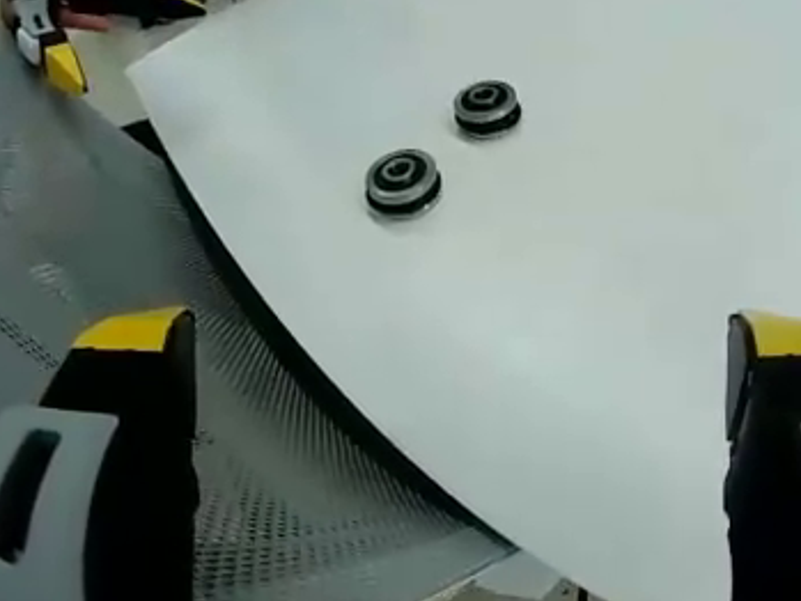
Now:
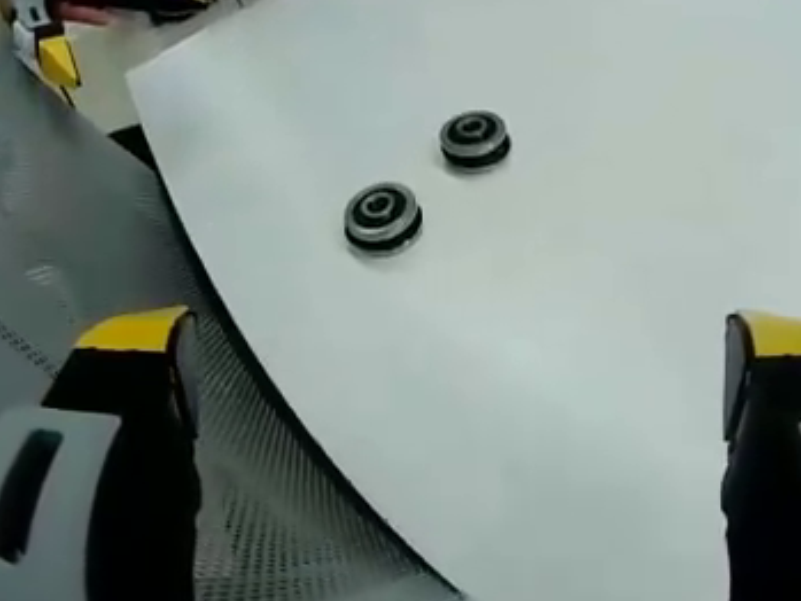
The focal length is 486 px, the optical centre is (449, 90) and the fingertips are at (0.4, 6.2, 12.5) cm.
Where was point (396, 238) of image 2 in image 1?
[416, 201]
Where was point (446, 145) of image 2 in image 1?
[459, 113]
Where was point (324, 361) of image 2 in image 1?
[351, 325]
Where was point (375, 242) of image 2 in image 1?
[396, 205]
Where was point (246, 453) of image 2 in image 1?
[267, 428]
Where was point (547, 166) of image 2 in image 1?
[556, 133]
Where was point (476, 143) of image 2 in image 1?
[488, 110]
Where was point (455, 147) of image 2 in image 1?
[468, 114]
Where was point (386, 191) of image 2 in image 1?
[406, 157]
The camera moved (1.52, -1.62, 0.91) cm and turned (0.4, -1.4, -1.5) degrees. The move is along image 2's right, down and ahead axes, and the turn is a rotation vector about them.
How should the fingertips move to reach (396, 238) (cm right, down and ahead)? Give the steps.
Same point in image 1: (416, 201)
Lens distortion: too large to triangulate
Depth ≈ 24.9 cm
Right of the camera ≈ -2.8 cm
Down from the camera ≈ 7.9 cm
From the fingertips = (right, down, depth) - fingertips = (-2.8, 7.9, 24.9) - (0.4, 6.2, 12.5) = (-3.2, 1.7, 12.4) cm
Is that point where the fingertips would close? no
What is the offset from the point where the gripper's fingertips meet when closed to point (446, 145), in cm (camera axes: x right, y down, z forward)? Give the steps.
Same point in image 1: (459, 113)
Lens distortion: small
Without the rotation = (459, 113) rotated by (-0.4, 1.4, 1.5) degrees = (470, 117)
Shift in y = 117 - 145 = -28 px
Pixels from centre = 117 - 90 = 27 px
Depth = (focal length * move down - pixels from centre * move ahead) / shift = (486 * (-1.62) - 27 * 0.91) / (-28) = (-787.32 - 24.57) / (-28) = -811.89 / (-28) = 29.0 cm
Right of the camera = (x - centre x) * depth / focal length = (446 - 449) * 29.0 / 486 = -0.2 cm
Down from the camera = (y - centre y) * depth / focal length = (145 - 90) * 29.0 / 486 = 3.3 cm
From the fingertips = (right, down, depth) - fingertips = (-0.2, 3.3, 29.0) - (0.4, 6.2, 12.5) = (-0.6, -2.9, 16.5) cm
Is that point where the fingertips would close? no
